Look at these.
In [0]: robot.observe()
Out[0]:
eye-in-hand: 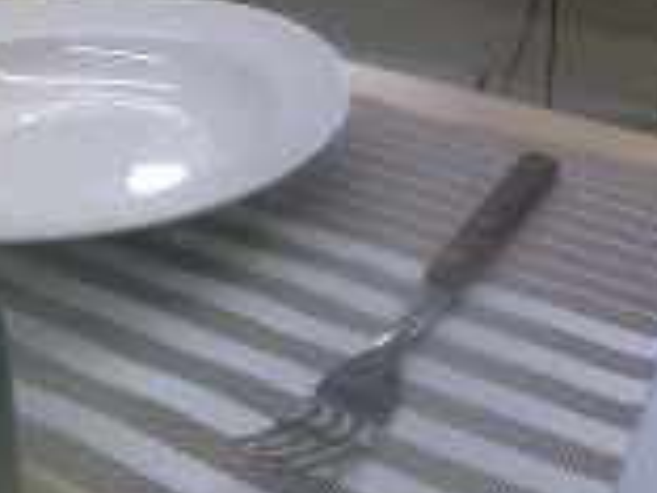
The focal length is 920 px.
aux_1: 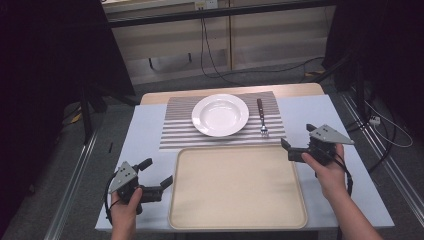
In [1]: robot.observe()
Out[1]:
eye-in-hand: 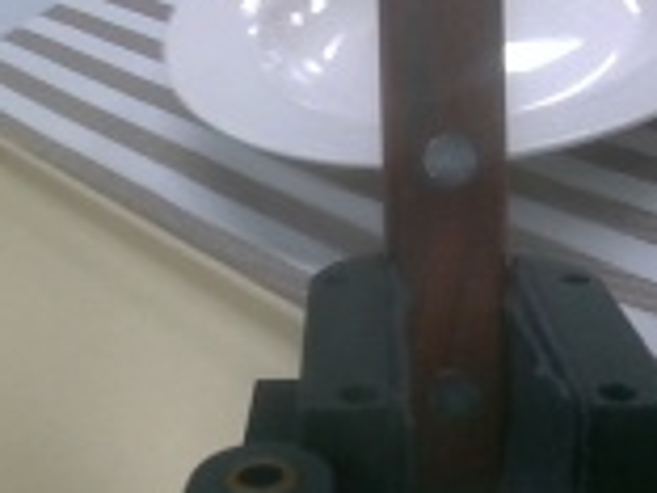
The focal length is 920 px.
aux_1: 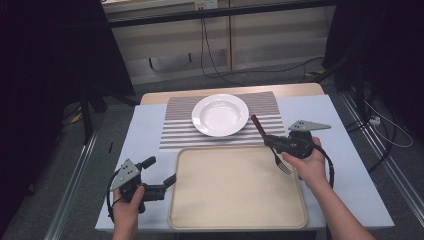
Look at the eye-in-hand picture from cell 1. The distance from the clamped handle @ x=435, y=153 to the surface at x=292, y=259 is 18.3 centimetres.
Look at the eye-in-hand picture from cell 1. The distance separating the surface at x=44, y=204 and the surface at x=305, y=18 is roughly 11.7 centimetres.
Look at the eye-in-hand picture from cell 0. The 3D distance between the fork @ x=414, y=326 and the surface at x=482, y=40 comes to 128.4 centimetres.
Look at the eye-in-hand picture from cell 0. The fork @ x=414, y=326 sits 28.1 centimetres from the camera.
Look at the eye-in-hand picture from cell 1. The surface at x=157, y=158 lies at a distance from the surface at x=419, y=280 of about 25.1 centimetres.
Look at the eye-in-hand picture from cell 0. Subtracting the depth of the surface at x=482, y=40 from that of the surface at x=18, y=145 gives -113.2 centimetres.
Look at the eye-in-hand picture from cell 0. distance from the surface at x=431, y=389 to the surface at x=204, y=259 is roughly 9.5 centimetres
